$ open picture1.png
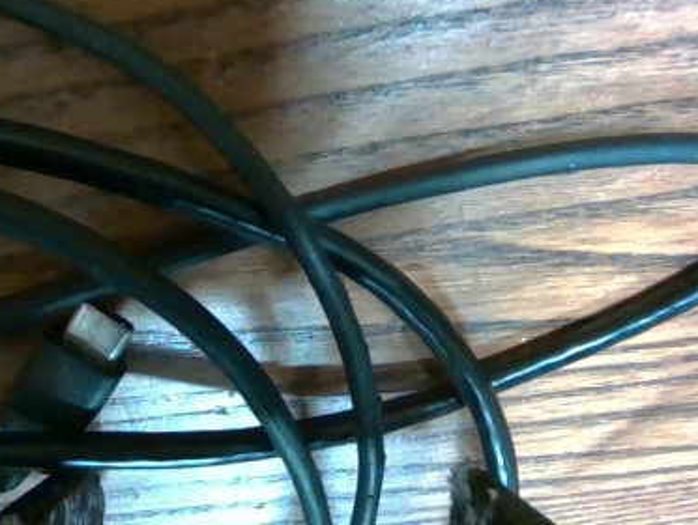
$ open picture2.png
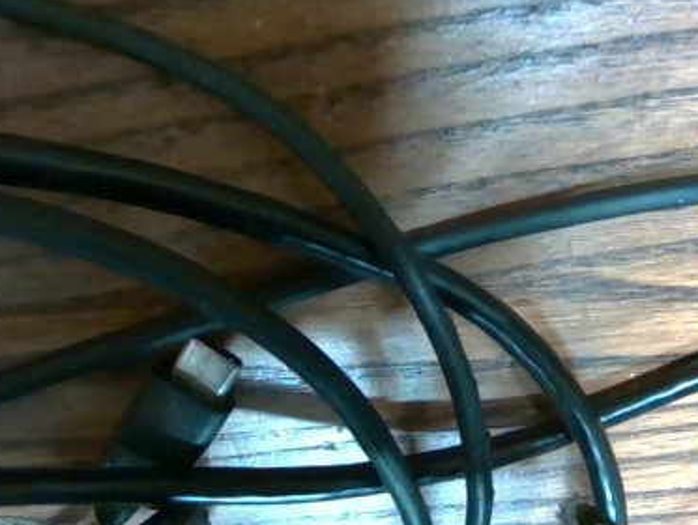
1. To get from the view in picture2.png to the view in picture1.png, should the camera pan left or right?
right
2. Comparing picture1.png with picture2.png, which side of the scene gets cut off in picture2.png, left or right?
right
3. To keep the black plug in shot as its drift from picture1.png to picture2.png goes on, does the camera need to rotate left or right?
right
